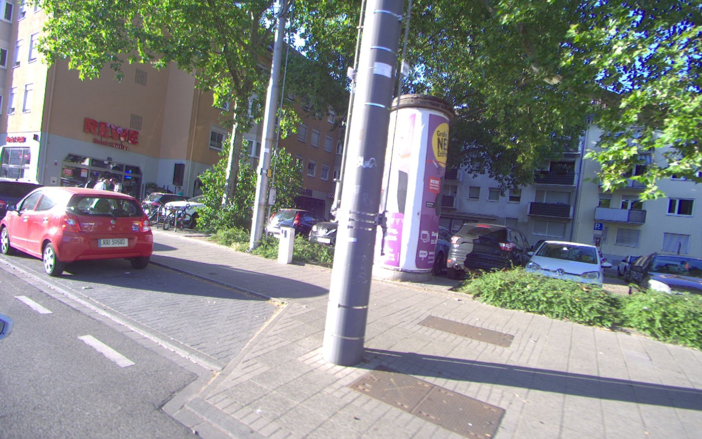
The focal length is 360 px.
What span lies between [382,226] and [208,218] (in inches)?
483

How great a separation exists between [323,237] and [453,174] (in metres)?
28.7

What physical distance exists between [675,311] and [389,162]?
18.6ft

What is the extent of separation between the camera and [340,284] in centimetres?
752

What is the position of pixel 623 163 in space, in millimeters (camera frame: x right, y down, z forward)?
(5724, -1329, 7610)

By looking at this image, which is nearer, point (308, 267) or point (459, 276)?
point (308, 267)

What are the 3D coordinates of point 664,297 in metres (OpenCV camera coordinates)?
(5.37, 1.13, 6.20)

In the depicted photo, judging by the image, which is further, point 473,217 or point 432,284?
point 473,217

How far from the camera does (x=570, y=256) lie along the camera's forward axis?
28.9 ft

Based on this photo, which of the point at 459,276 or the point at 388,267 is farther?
the point at 459,276

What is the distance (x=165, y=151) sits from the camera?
2441 centimetres

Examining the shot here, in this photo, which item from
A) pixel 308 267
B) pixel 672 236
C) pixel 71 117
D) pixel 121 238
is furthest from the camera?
pixel 672 236

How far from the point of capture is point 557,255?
10.2m

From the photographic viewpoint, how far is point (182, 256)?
29.3ft

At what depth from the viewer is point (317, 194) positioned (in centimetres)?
3535

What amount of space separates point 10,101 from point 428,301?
2826cm

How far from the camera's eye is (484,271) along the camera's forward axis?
9190mm

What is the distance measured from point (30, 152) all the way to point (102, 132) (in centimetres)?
640

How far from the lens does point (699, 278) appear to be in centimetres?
746

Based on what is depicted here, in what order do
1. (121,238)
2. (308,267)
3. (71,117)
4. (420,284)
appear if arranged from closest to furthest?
(121,238) < (420,284) < (308,267) < (71,117)

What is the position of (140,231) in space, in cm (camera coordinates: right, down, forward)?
(-407, 3, 693)

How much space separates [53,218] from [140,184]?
20.2m

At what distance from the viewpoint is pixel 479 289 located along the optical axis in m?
7.29
